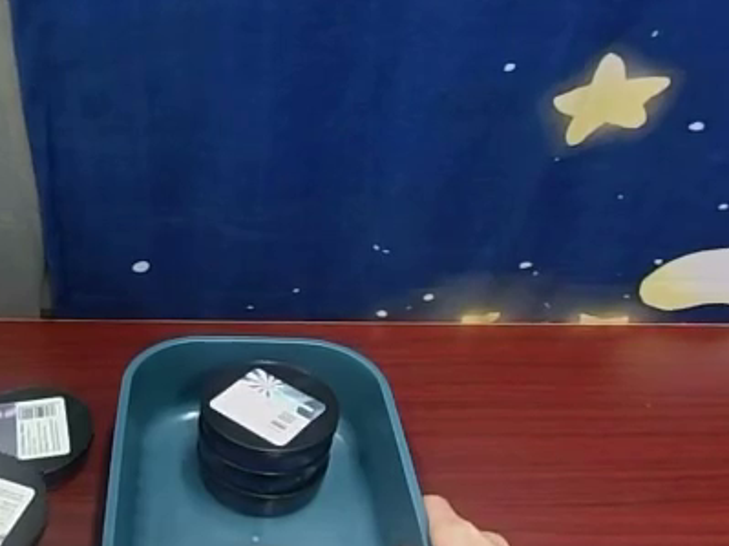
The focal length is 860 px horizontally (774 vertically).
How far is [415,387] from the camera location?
64.3cm

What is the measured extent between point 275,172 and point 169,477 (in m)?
0.23

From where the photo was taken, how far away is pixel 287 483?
51.2cm

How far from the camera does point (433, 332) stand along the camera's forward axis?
708 mm

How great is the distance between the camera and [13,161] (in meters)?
0.53

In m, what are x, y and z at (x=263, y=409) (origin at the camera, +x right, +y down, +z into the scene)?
(-0.059, 0.087, 0.496)

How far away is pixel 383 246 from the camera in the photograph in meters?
0.64

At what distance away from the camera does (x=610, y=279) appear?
0.70m

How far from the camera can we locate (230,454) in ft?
1.62

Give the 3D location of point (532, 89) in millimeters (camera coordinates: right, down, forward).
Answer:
(107, -133, 581)

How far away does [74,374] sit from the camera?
1.878ft

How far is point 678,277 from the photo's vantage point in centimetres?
71.3

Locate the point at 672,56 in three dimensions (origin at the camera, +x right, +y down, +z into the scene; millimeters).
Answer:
(197, -157, 595)

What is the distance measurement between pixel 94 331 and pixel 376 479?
24.7 centimetres
